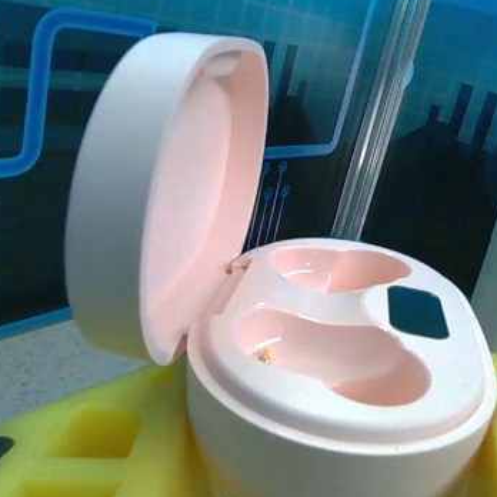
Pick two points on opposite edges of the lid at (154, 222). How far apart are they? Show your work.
Real size ≈ 3.9 cm
Opposite edges: (124, 353), (199, 36)
Apparent size = √((199 − 124)² + (353 − 36)²) = 326 px
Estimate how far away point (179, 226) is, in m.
0.08
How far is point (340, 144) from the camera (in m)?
0.89
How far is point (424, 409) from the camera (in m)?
0.06
